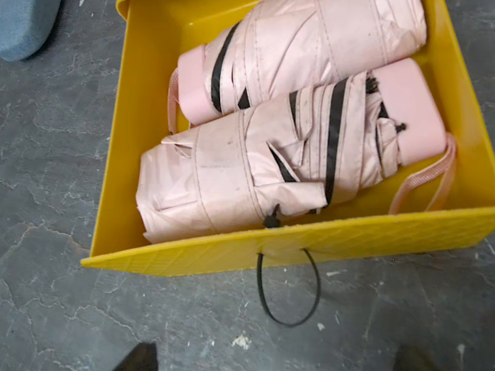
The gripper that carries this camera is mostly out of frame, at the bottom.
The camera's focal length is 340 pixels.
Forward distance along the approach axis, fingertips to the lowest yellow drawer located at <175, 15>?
about 23.3 centimeters
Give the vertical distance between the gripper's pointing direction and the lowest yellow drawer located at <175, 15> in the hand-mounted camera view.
up 6.6 centimeters
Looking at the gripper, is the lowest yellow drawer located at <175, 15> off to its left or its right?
left
